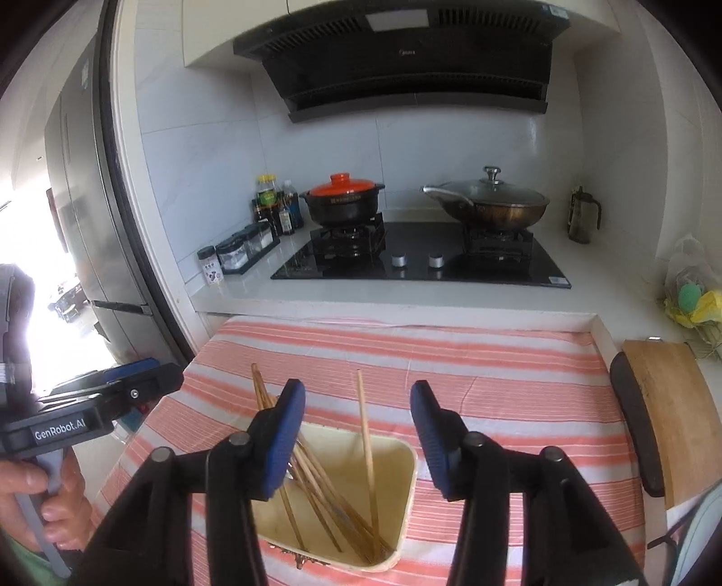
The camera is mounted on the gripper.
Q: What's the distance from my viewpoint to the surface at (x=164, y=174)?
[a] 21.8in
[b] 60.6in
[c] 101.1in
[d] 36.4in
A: a
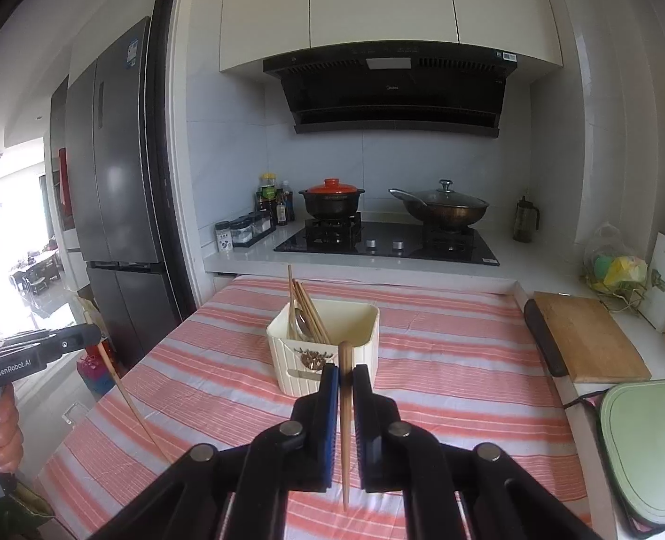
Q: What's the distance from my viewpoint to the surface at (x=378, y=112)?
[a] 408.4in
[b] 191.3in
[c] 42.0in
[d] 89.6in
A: c
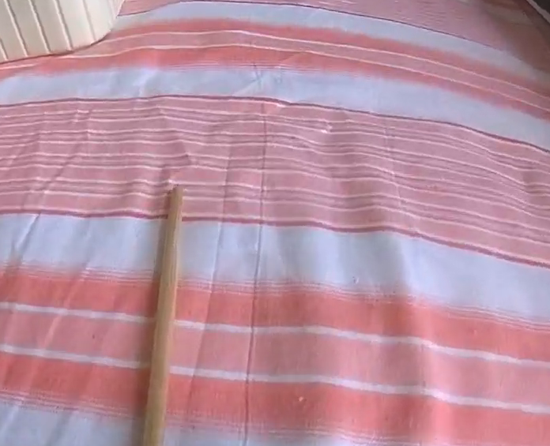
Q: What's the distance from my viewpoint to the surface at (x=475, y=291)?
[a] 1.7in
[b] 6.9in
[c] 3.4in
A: b
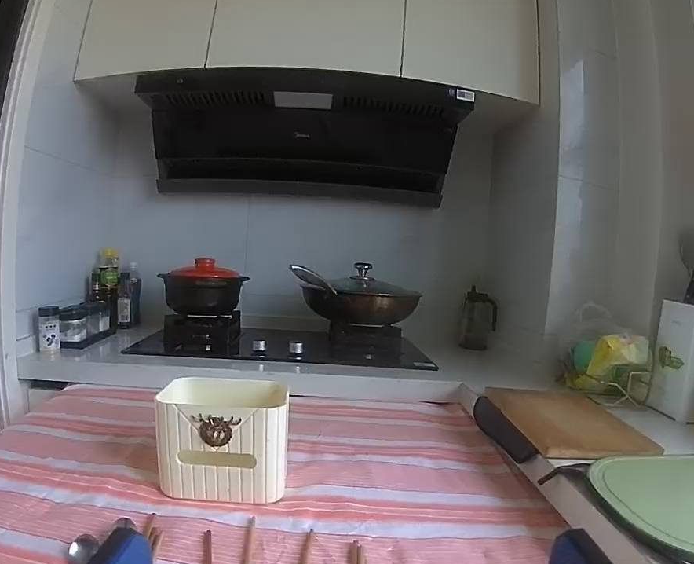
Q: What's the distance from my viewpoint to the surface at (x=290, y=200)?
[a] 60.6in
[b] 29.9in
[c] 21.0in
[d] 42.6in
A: a
